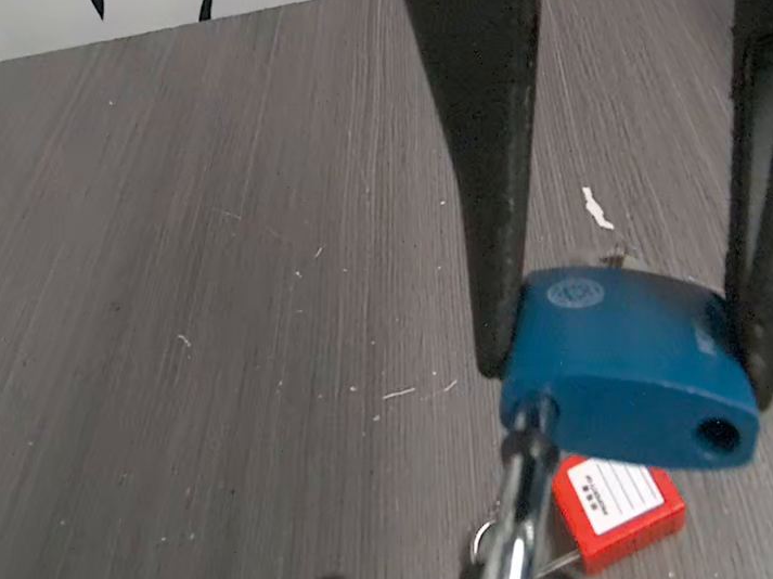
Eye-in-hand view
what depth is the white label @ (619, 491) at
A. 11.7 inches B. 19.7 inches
A.
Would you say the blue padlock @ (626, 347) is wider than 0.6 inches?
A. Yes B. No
A.
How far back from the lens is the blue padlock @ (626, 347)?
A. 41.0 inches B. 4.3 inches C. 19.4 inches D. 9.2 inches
B.
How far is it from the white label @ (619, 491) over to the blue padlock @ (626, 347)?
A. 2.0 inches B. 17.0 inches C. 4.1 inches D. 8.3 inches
D.
